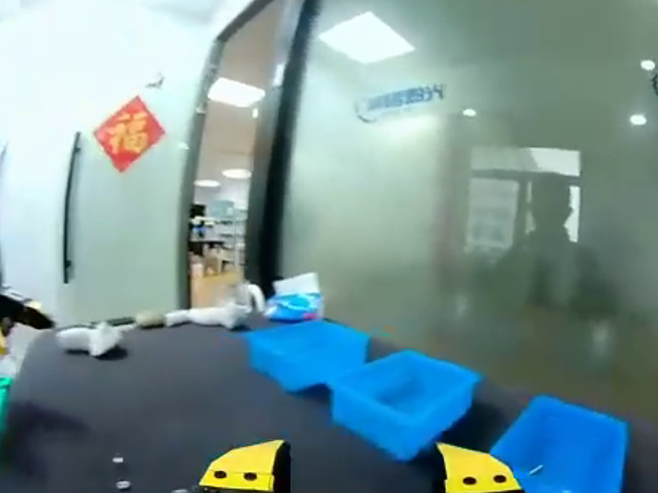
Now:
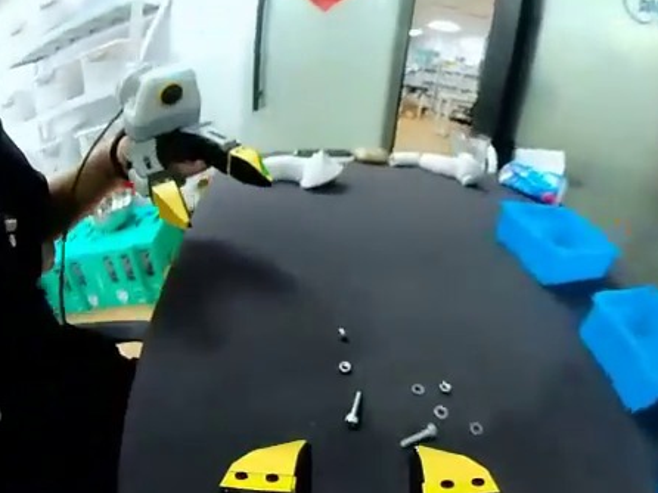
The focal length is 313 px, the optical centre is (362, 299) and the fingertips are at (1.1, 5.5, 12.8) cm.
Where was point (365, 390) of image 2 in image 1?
out of view
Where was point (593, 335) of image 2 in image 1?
[344, 414]
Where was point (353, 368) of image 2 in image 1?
[131, 484]
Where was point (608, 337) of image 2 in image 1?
[358, 411]
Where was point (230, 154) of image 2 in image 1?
[25, 306]
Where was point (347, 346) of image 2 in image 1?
[125, 470]
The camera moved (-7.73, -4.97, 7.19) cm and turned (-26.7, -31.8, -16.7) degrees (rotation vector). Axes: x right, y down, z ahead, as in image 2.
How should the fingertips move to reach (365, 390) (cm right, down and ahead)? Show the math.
Match in image 1: out of view, so can't triangulate
Depth by eye ≈ 21.1 cm
Right of the camera ≈ 0.2 cm
Down from the camera ≈ 6.3 cm
Offset = (right, down, depth) - fingertips = (0.2, 6.3, 21.1) - (1.1, 5.5, 12.8) = (-0.9, 0.8, 8.3) cm
Between the fingers? no
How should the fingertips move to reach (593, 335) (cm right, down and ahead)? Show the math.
Match in image 1: (344, 414)
Lens distortion: too large to triangulate
Depth by eye ≈ 25.1 cm
Right of the camera ≈ 23.2 cm
Down from the camera ≈ 3.6 cm
Offset = (right, down, depth) - fingertips = (23.2, 3.6, 25.1) - (1.1, 5.5, 12.8) = (22.1, -1.9, 12.3) cm
Between the fingers? no
